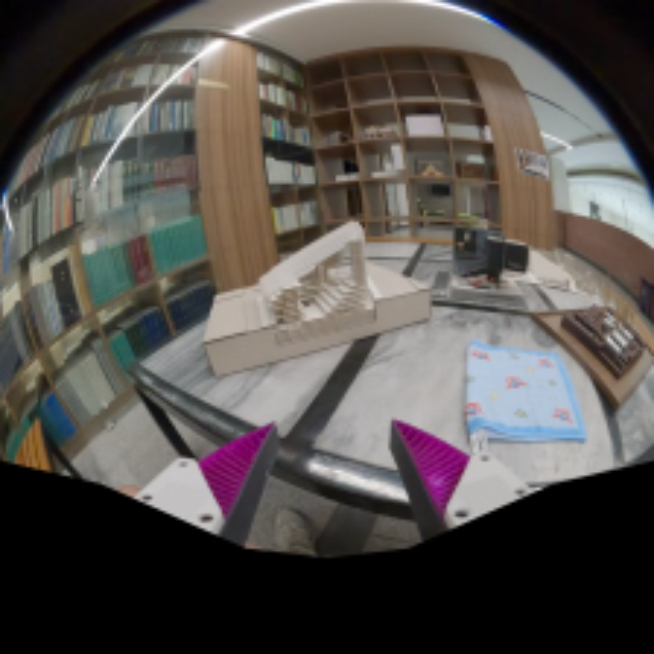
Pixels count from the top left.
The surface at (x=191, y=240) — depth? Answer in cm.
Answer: around 142.7 cm
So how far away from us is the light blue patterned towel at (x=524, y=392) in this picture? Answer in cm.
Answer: around 34.0 cm
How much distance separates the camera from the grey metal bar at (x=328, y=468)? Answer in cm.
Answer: around 29.4 cm
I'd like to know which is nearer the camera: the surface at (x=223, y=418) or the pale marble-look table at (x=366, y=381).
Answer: the surface at (x=223, y=418)
